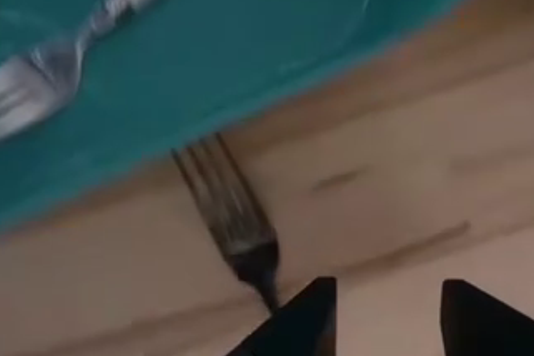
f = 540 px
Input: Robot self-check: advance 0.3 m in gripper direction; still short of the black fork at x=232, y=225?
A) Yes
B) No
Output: B) No
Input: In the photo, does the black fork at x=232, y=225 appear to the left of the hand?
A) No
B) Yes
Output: B) Yes
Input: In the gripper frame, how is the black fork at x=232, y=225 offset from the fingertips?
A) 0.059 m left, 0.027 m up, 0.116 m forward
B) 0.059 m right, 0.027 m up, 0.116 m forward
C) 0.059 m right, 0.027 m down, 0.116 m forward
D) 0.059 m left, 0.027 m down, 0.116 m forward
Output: D) 0.059 m left, 0.027 m down, 0.116 m forward
